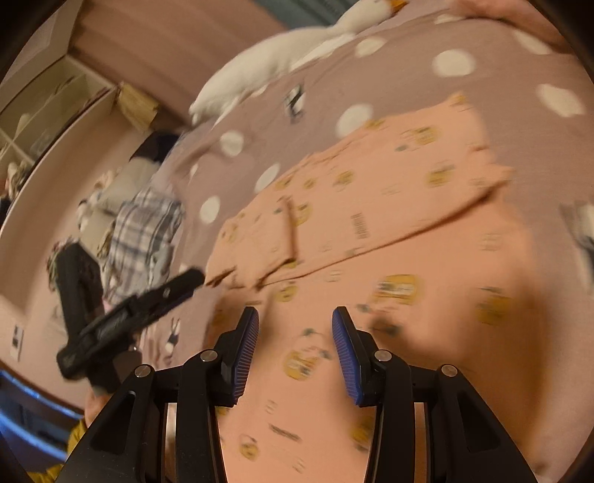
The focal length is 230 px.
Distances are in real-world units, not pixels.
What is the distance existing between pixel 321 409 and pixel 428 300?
0.329 ft

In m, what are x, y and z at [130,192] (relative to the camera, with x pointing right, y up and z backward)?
(-0.955, 0.365, -1.030)

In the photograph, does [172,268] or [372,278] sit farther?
[172,268]

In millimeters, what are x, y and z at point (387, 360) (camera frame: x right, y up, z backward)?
(34, -39, -76)

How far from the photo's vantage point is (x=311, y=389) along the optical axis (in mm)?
144

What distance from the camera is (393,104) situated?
0.245 m

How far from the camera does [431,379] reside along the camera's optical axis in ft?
0.224

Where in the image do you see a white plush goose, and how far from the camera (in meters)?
[259, 74], 0.476 meters

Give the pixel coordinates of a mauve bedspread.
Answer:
(482, 40)

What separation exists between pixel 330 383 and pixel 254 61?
2.343 feet

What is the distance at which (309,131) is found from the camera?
37.0 cm

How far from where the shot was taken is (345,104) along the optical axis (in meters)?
0.314

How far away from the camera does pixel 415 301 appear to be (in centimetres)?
12.8

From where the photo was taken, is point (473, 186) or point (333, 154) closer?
point (473, 186)

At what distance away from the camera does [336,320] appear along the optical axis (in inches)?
4.33

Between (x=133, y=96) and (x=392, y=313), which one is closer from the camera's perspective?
(x=392, y=313)

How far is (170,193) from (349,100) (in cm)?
88.1

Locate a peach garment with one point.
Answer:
[390, 207]

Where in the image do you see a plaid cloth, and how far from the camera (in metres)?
(145, 230), 0.814 metres

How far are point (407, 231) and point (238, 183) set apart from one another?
16.87 inches

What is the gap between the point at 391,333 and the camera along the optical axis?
129 millimetres
